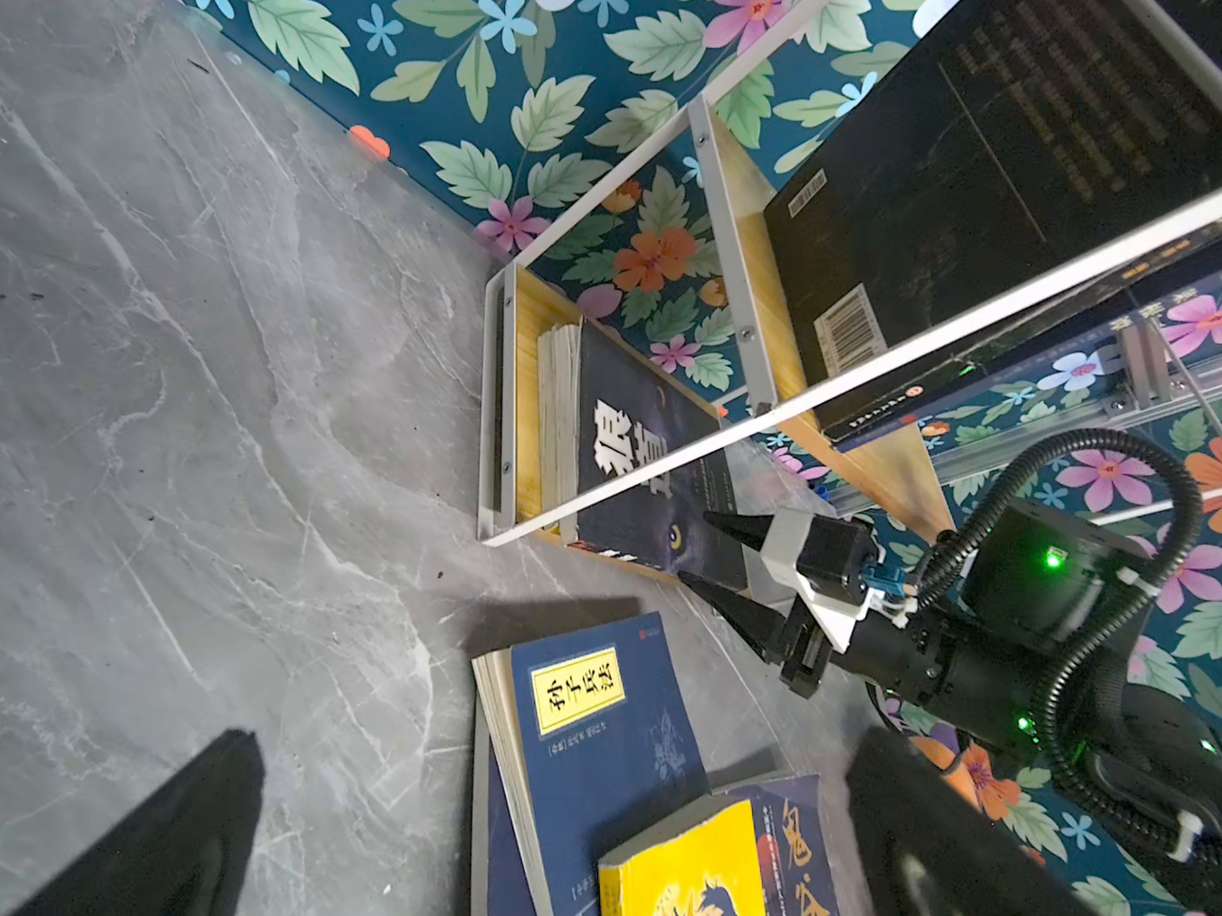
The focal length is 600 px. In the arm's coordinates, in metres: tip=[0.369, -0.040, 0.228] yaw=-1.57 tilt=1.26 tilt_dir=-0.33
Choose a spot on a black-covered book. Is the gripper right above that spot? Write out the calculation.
Black-covered book: at (615, 416)
Spot straight below the gripper: (120, 854)
Error right in the picture ≈ 0.191 m
Error up in the picture ≈ 0.242 m
Picture right, in the arm's axes = (cos(yaw), sin(yaw)) = (cos(-1.57), sin(-1.57)) = (0.001, -1.000)
Picture up, in the arm's axes = (-sin(yaw), cos(yaw)) = (1.000, 0.001)
Move = error right × picture right + error up × picture up = 0.191 × (0.001, -1.000) + 0.242 × (1.000, 0.001) = (0.242, -0.191) m
Goal = tip + move = (0.369, -0.040) + (0.242, -0.191) = (0.611, -0.231) m
Length of the move = √(0.242² + (-0.191)²) = 0.308 m
Lined up (within 0.02 m)? 0.308 ≥ 0.02, so no
